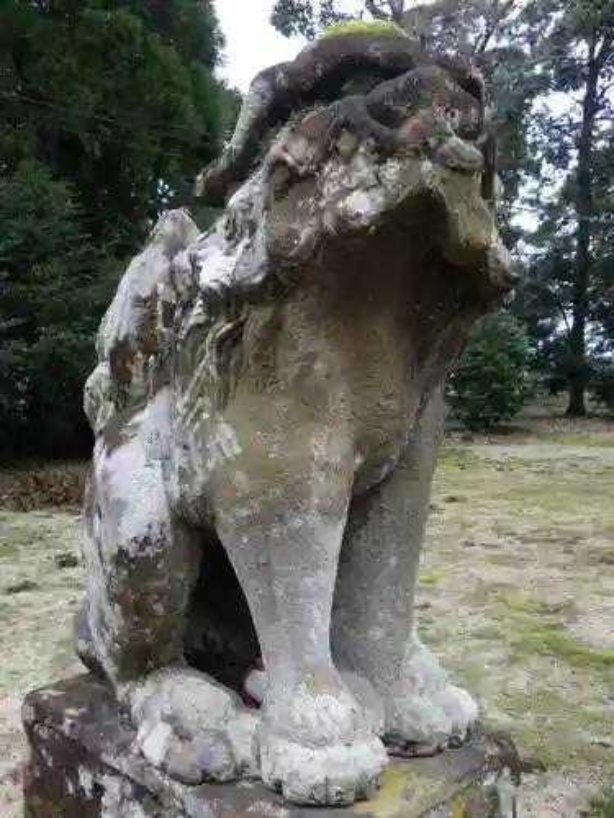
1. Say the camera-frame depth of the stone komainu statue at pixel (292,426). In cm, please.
146.5 centimeters
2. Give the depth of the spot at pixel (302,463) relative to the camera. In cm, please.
147.0 centimeters
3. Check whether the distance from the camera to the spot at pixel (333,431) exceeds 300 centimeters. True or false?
false
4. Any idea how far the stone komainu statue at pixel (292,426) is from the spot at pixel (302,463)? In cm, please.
4.1 centimeters
